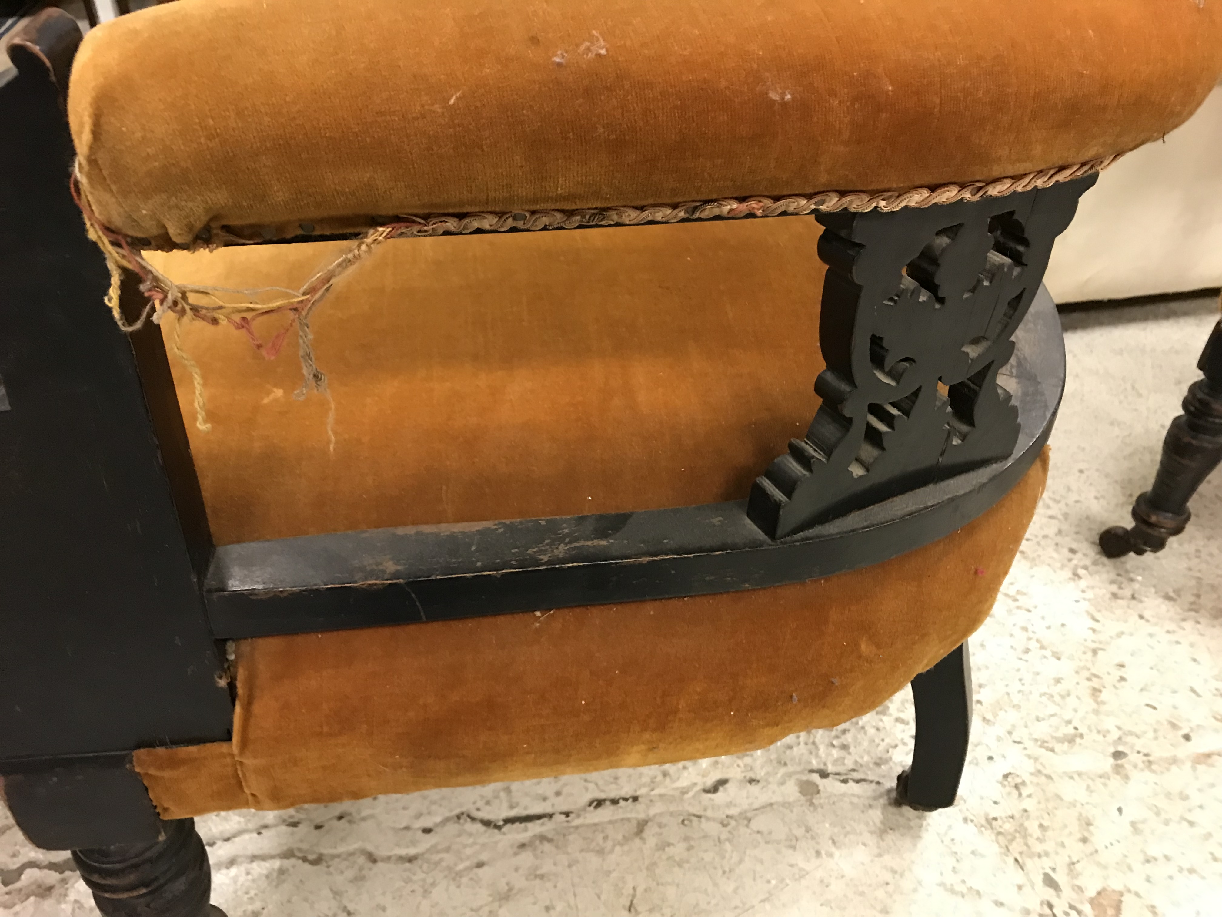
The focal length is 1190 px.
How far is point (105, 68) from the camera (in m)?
0.430
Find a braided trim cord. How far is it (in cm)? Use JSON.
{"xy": [475, 221], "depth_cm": 48.3}
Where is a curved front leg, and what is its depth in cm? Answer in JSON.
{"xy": [939, 734], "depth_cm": 93.6}
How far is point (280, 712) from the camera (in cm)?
58.6
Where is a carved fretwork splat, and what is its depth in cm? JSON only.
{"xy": [914, 351], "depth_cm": 56.6}
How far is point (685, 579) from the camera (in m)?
0.602
